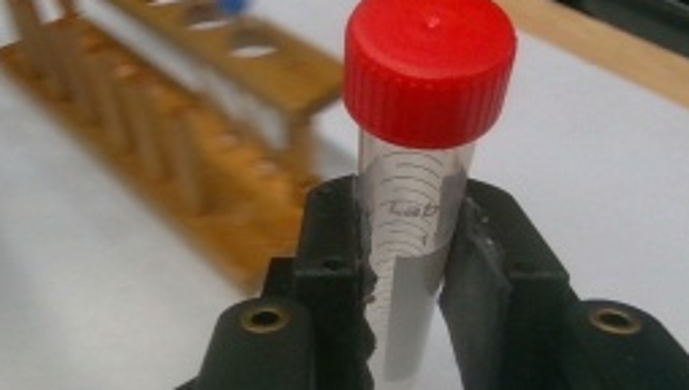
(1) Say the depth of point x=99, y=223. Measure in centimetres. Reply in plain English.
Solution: Roughly 28.2 cm.
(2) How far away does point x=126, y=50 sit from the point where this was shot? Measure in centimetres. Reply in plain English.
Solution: Roughly 35.6 cm.
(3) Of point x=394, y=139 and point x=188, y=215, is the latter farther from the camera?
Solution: Yes.
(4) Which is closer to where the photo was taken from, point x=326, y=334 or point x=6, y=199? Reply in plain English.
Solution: Point x=326, y=334 sits closer.
